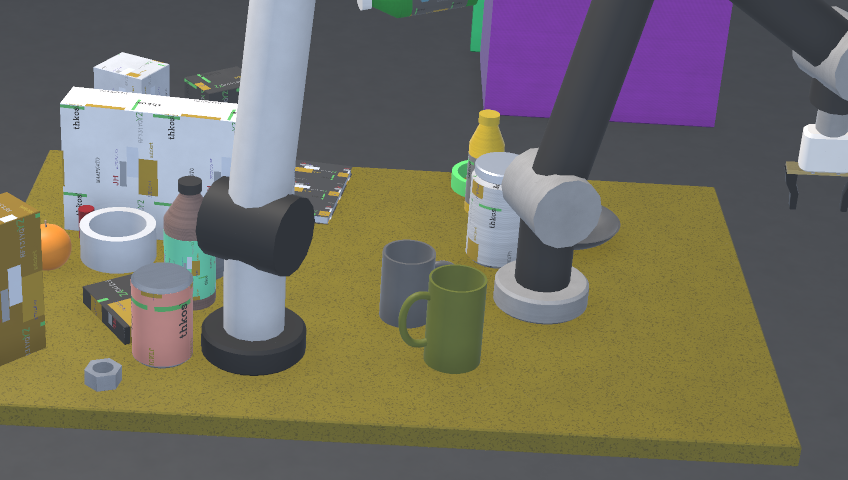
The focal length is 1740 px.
The camera sees the point at [687, 385] at a depth of 214 cm.
The depth of the mug near [406, 280] is 219 cm.
Of the point at [539, 192] and the point at [299, 189], the one nearer the lens is the point at [539, 192].
The jar near [491, 214] is at a depth of 234 cm.
The z-distance from the camera to the point at [374, 295] is 229 cm.
The camera is separated from the point at [55, 126] by 448 cm.
